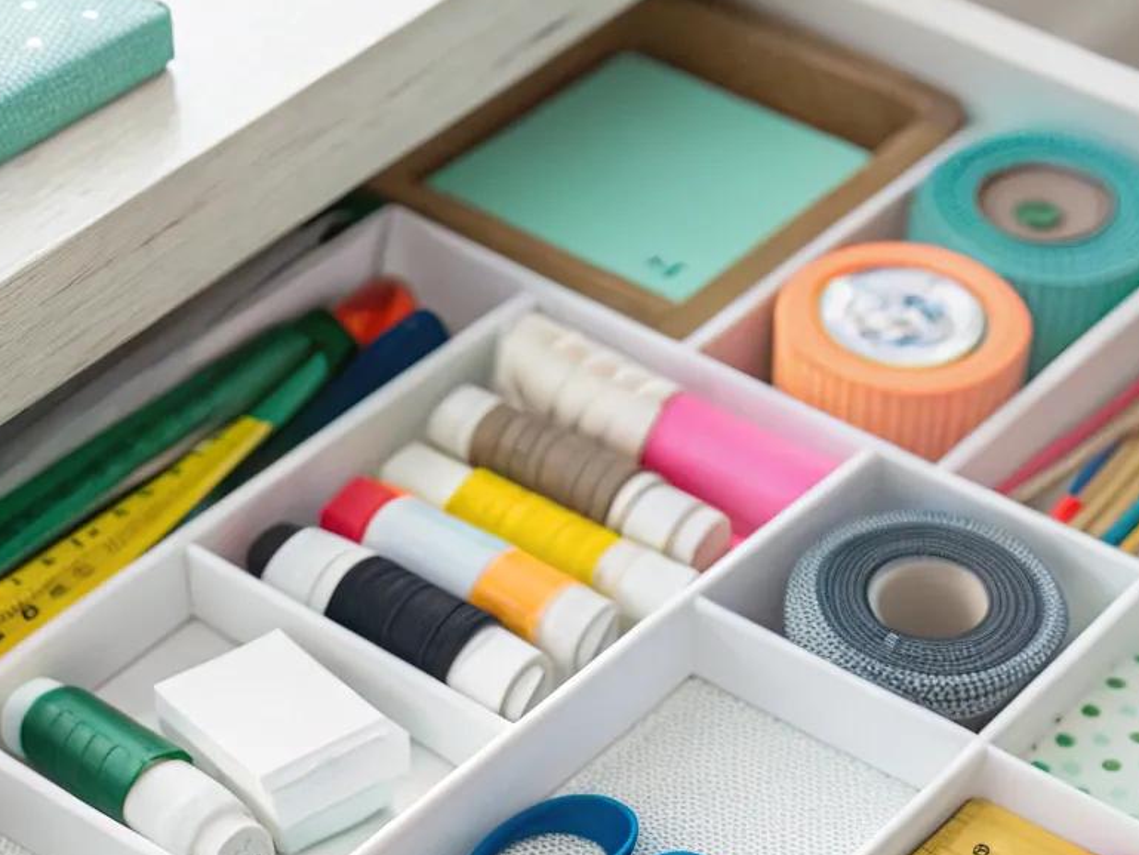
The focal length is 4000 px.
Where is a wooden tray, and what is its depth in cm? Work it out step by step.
Location: (738, 70)
Edge pixels: (384, 193), (947, 94)
Apparent size = √((947 - 384)² + (193 - 94)²) = 572 px
Actual size ≈ 20.5 cm
Depth = focal length × actual size / apparent size = 4000 × 20.5 / 572 = 143.4 cm
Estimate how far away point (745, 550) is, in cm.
120.1
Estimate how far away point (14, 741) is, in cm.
115.9
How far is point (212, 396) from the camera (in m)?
1.261
